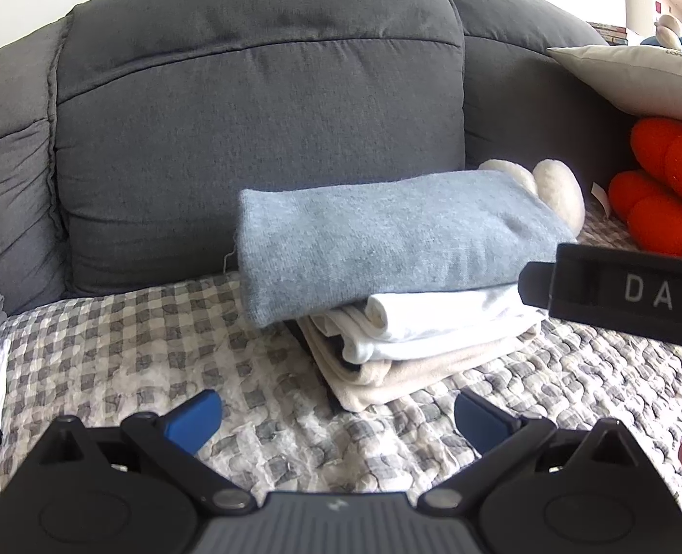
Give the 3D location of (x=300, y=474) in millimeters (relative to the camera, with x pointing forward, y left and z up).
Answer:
(211, 27, -129)

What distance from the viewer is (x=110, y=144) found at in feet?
1.158

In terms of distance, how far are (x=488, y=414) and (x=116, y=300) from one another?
0.410 metres

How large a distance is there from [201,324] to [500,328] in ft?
0.897

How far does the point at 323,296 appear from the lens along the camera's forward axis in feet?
0.696

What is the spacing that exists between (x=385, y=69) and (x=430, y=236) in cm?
28.7

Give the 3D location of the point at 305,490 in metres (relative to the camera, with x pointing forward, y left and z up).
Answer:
(0.202, 0.023, -0.136)

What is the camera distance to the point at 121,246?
36.5 centimetres

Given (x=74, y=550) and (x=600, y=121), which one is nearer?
(x=74, y=550)

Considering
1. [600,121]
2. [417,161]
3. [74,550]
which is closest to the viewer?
[74,550]

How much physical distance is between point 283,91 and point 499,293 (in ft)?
1.028

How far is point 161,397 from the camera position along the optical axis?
26.1 cm

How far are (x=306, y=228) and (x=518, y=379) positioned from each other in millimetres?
203

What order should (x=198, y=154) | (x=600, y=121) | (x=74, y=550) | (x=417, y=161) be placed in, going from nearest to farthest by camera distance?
(x=74, y=550)
(x=198, y=154)
(x=417, y=161)
(x=600, y=121)

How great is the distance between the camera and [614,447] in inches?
2.61

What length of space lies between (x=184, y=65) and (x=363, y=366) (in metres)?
0.406

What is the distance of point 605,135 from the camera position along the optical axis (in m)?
0.509

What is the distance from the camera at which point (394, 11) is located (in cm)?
39.1

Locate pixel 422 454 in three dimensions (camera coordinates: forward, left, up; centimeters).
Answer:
(21.8, -5.6, -11.8)

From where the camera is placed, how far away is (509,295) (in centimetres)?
24.4

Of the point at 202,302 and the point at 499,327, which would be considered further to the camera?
the point at 202,302

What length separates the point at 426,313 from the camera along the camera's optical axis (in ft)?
0.729

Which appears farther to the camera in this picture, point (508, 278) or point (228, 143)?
point (228, 143)
